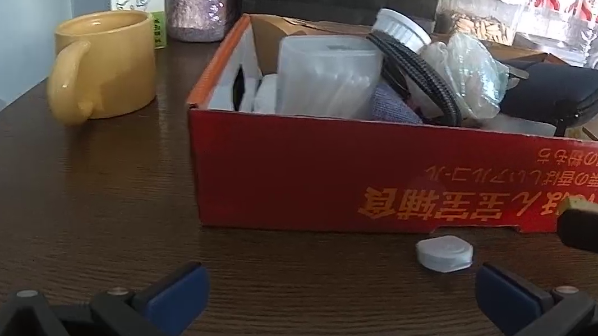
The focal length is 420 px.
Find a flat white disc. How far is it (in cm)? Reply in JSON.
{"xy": [443, 253], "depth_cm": 20.6}
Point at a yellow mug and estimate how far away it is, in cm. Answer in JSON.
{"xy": [104, 63], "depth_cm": 29.2}
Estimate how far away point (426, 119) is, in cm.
27.3
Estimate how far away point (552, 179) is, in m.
0.22
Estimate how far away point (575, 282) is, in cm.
20.9
